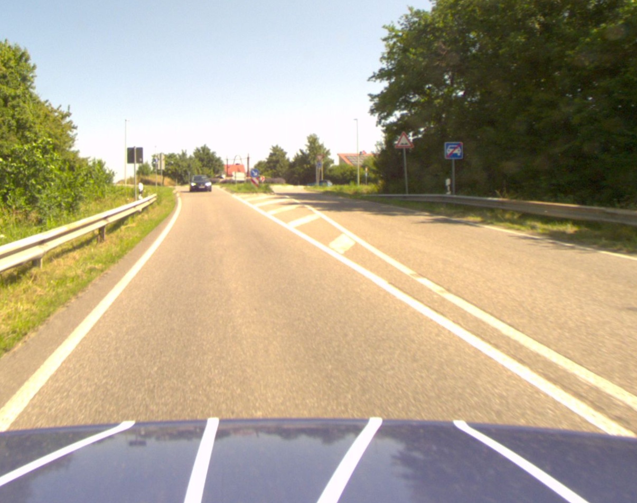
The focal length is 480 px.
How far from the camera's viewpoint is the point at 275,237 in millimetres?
12081

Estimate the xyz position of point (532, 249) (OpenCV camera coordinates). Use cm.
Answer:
(408, -13, 1094)

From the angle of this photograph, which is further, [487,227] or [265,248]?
[487,227]

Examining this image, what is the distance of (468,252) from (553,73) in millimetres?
12025

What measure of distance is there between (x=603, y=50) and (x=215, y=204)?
52.8 ft

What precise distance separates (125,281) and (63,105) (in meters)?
24.6

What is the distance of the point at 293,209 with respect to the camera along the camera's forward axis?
2002cm

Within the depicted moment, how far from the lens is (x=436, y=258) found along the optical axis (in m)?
9.65

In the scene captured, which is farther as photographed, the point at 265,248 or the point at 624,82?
the point at 624,82

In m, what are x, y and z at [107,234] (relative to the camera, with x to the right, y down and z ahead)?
(-5.79, -0.41, 12.27)

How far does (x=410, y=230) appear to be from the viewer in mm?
13441

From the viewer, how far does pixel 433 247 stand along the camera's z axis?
10.9m

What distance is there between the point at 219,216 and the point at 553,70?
13203 mm

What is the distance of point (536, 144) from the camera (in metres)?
19.5

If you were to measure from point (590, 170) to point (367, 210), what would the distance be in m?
7.27

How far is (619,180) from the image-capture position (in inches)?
675

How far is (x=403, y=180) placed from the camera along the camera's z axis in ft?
114

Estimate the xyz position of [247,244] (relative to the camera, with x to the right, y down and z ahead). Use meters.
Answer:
(-1.74, -0.16, 11.11)

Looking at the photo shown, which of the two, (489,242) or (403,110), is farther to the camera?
(403,110)

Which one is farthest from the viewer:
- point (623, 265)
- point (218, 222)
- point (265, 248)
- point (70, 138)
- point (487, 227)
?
point (70, 138)

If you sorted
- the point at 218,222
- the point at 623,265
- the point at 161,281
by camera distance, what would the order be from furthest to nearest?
the point at 218,222, the point at 623,265, the point at 161,281

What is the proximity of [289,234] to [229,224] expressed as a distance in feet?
10.7

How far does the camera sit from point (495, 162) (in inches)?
911
